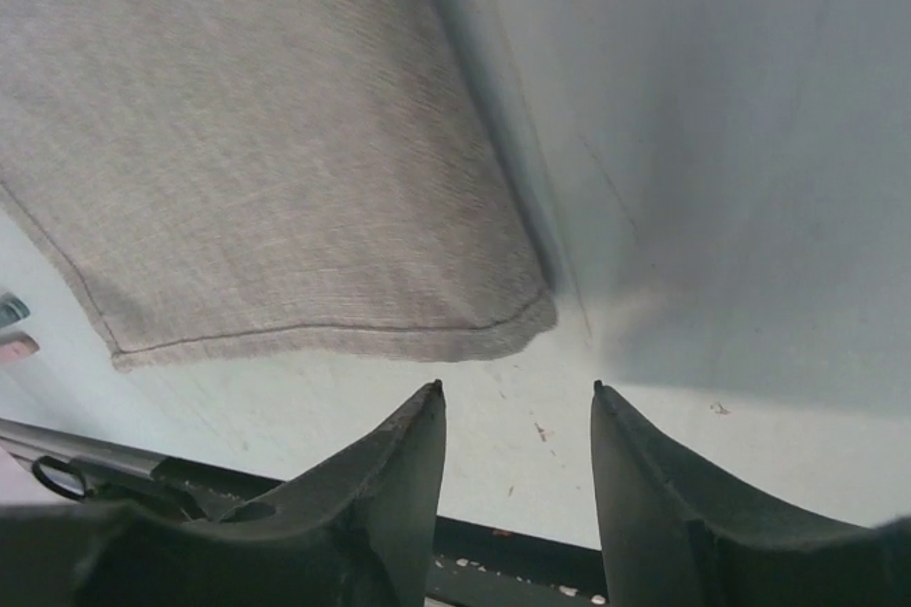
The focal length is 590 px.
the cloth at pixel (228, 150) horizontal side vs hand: left
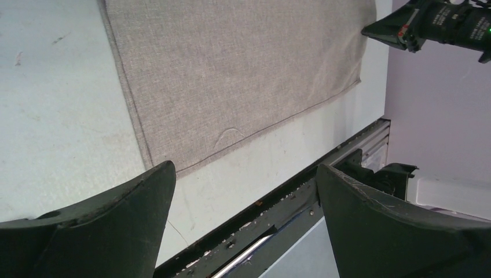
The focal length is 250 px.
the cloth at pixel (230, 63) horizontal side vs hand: left
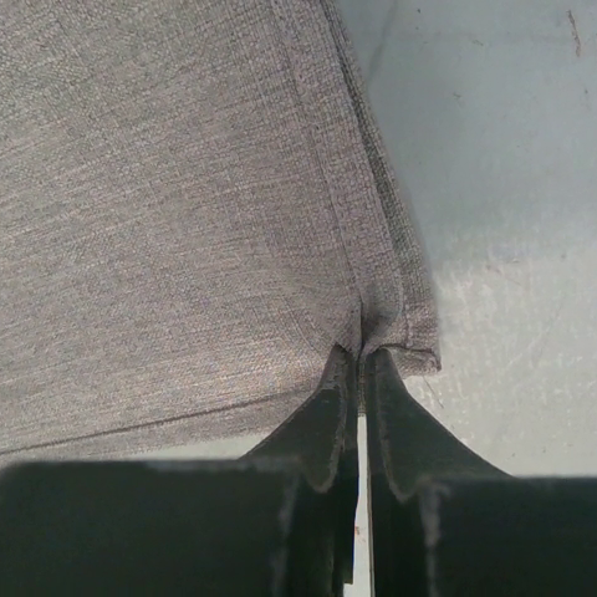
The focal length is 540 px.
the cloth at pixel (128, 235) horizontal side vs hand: left
